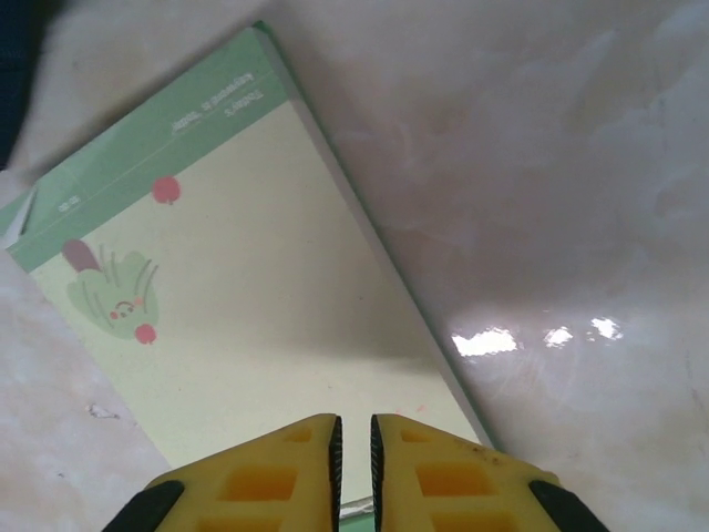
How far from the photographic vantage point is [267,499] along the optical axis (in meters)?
0.071

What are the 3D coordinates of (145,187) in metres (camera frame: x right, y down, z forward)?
(-0.052, -0.021, 0.108)

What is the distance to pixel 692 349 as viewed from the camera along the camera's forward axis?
0.361ft

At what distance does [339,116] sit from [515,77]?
0.138ft

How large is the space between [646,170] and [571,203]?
0.017 m

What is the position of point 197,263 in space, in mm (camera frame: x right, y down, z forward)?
(-41, -2, 113)

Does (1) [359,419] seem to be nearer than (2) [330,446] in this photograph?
No

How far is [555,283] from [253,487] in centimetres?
8.6

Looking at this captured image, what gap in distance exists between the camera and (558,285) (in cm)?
11.1

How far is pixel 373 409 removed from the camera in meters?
0.120

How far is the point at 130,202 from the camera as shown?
0.110m

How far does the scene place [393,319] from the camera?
11.1 centimetres

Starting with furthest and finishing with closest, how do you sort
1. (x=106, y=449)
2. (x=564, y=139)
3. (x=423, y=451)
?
(x=106, y=449)
(x=564, y=139)
(x=423, y=451)

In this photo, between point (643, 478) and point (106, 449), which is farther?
point (106, 449)

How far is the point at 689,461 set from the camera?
4.71 inches

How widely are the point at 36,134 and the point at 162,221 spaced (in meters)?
0.053

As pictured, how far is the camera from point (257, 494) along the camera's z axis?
0.235 feet
